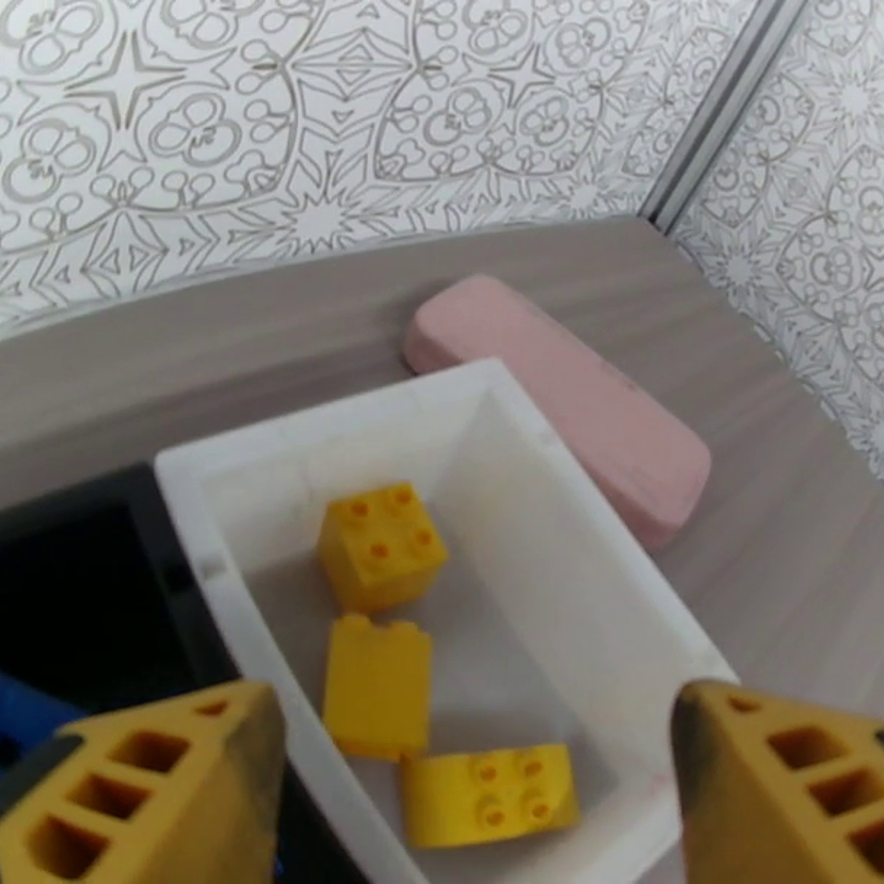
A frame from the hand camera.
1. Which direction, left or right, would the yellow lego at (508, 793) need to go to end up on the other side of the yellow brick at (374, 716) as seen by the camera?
left
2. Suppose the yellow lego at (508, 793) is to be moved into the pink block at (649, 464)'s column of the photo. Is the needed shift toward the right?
yes
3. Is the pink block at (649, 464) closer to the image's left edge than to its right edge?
no
